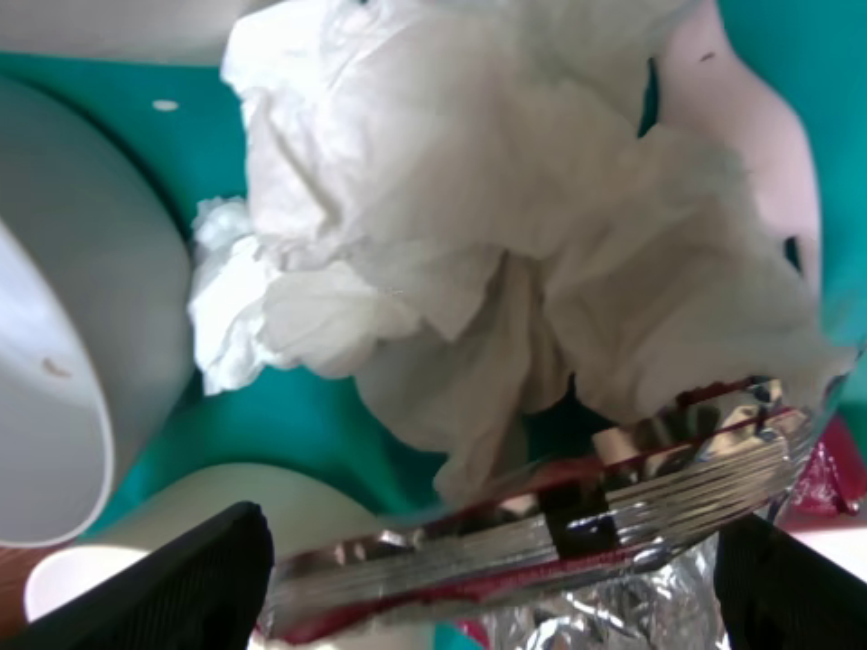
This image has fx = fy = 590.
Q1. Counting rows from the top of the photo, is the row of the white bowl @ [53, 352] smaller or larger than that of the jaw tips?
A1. Smaller

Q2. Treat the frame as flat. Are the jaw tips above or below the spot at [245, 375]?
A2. Below

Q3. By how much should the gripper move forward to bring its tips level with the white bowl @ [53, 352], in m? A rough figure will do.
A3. 0.08 m

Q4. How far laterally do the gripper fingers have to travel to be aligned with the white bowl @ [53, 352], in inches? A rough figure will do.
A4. Left by 5 in

